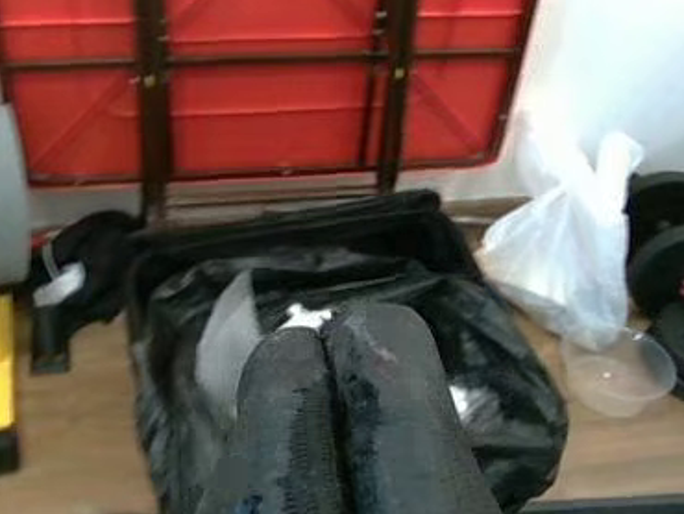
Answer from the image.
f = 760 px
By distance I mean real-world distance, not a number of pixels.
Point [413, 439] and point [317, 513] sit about 1.2 cm from each other.
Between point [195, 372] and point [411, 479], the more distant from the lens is point [195, 372].
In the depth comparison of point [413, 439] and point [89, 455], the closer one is point [413, 439].
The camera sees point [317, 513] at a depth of 6.8 cm.
